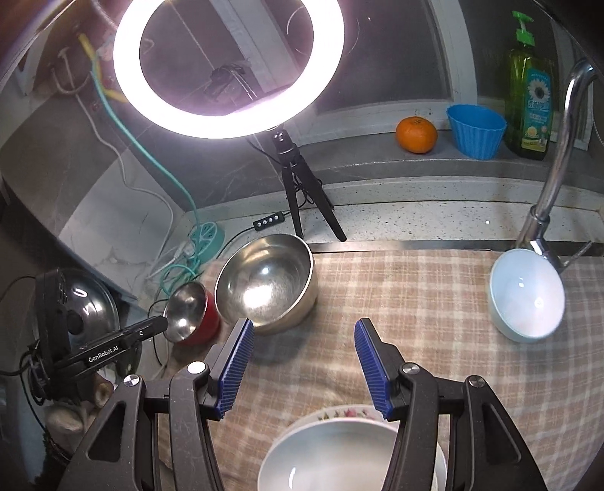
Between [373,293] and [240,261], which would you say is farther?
[240,261]

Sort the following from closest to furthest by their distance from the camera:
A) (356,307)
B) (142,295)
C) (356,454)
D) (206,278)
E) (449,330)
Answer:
1. (356,454)
2. (449,330)
3. (356,307)
4. (206,278)
5. (142,295)

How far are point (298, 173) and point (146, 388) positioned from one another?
31.7cm

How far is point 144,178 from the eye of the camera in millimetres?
496

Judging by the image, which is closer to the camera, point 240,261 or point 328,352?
point 328,352

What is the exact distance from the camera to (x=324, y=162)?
423 mm

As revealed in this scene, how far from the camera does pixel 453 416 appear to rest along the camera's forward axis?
0.192 ft

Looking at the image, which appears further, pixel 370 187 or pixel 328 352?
pixel 370 187

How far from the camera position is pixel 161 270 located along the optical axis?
45.6 centimetres

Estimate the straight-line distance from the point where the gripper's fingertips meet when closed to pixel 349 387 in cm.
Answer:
16.2

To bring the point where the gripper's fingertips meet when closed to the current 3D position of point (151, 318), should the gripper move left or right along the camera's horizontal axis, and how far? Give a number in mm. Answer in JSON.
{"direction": "left", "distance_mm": 170}

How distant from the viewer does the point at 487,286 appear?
0.771ft

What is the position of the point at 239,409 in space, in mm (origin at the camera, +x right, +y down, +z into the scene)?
(-90, 206, 271)

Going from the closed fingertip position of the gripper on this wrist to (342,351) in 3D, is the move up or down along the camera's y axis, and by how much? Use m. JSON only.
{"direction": "down", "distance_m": 0.073}

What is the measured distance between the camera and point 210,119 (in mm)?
235

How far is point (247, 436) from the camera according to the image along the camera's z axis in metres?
0.244

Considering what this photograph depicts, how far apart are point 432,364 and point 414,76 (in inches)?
19.20

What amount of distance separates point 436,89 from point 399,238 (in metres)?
0.324

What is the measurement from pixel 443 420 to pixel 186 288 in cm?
42.5

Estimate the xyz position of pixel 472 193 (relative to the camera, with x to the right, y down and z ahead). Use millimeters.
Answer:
(309, -127, 330)

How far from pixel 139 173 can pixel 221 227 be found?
288mm

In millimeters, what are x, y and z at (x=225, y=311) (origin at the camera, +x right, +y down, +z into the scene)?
(-105, 66, 300)

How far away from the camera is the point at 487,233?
301 millimetres

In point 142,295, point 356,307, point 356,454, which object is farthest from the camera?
point 142,295

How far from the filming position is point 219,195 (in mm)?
541

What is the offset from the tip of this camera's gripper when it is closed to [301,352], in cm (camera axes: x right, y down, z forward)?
(-0.4, 8.1, 15.9)

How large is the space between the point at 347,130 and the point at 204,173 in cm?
33.9
